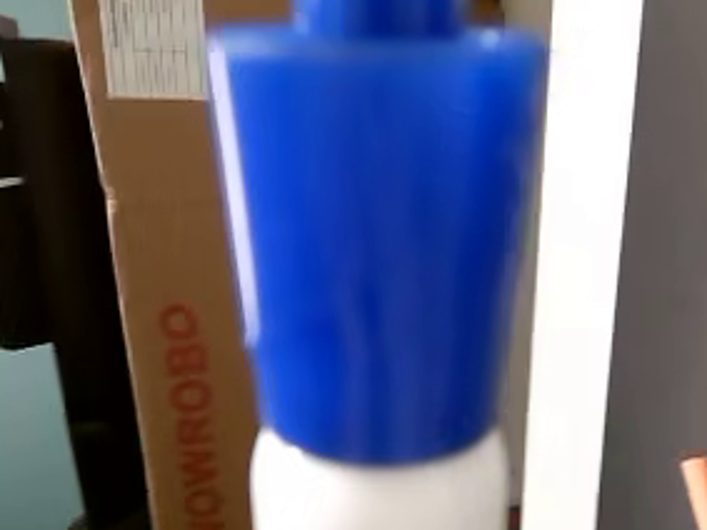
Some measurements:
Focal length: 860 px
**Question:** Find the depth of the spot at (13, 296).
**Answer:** 47.5 cm

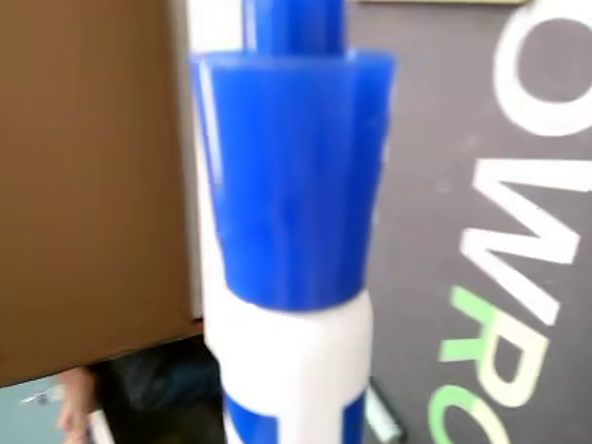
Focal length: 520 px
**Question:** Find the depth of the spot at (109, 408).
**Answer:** 147.2 cm

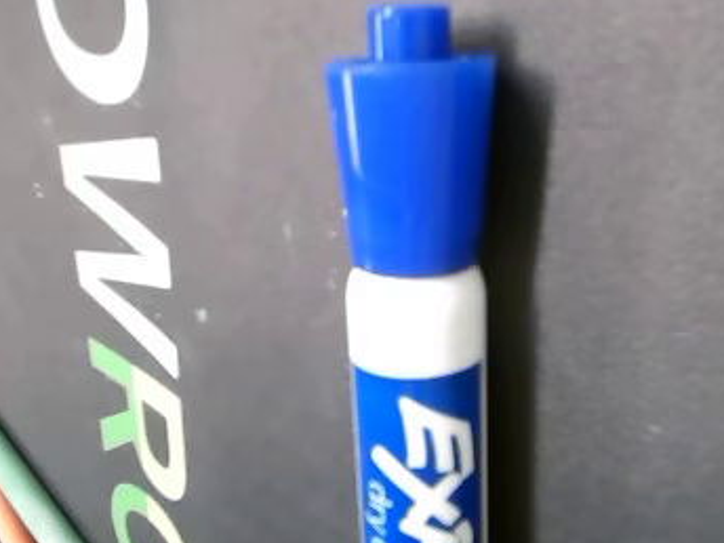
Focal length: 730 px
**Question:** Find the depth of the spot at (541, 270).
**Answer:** 8.3 cm

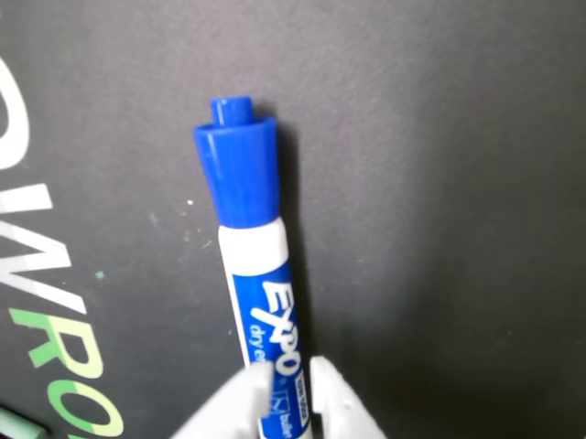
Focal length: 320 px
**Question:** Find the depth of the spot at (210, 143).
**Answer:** 6.3 cm

